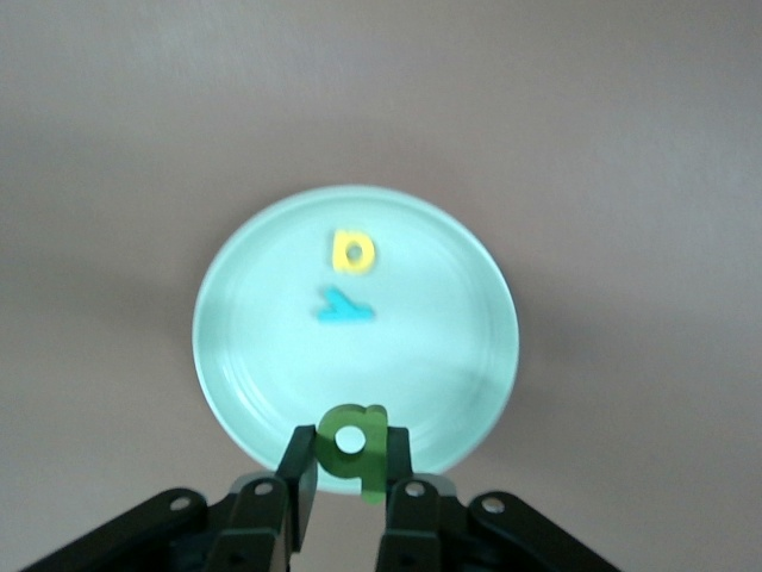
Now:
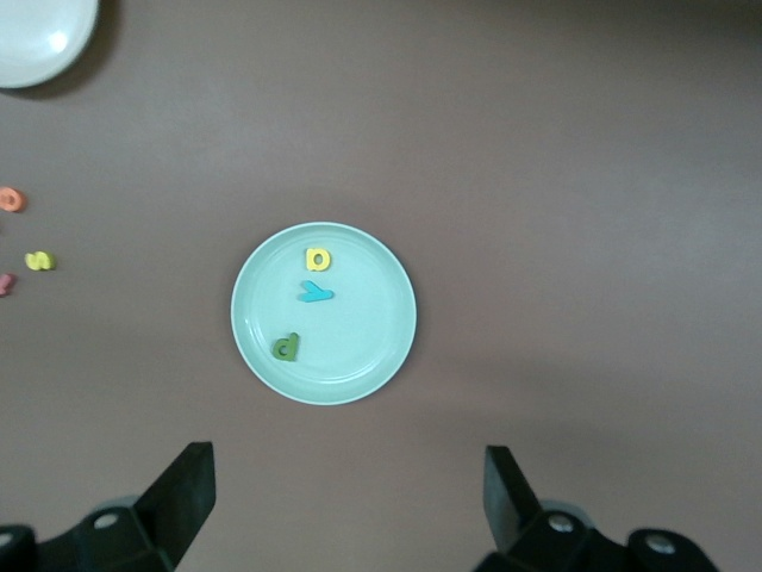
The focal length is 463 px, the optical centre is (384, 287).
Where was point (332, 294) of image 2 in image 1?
[375, 312]
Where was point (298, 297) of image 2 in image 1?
[314, 312]
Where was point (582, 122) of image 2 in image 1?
out of view
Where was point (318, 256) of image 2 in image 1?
[354, 247]
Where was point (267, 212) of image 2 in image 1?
[264, 159]
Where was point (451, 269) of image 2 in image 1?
[580, 281]
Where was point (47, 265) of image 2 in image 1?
out of view
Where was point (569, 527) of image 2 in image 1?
on the gripper
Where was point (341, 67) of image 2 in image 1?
out of view
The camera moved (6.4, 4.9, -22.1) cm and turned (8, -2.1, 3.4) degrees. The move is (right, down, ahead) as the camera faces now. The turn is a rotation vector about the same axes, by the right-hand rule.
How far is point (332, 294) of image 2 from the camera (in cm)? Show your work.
Match in image 1: (375, 312)
Lens distortion: small
Corrected for the turn = (375, 312) rotated by (-8, 2.1, -3.4) degrees = (395, 378)
Parallax in y = 378 - 294 = 84 px
Pixels from centre = 378 - 287 = 91 px
Depth = (focal length * move down - pixels from centre * move ahead) / parallax = (463 * 4.9 - 91 * (-22.1)) / 84 = (2268.7 - (-2011.1)) / 84 = 4279.8 / 84 = 51.0 cm
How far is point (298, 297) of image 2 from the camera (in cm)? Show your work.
Match in image 1: (314, 312)
Lens distortion: small
Corrected for the turn = (314, 312) rotated by (-8, 2.1, -3.4) degrees = (334, 381)
Parallax in y = 381 - 297 = 84 px
Pixels from centre = 381 - 287 = 94 px
Depth = (focal length * move down - pixels from centre * move ahead) / parallax = (463 * 4.9 - 94 * (-22.1)) / 84 = (2268.7 - (-2077.4)) / 84 = 4346.1 / 84 = 51.7 cm
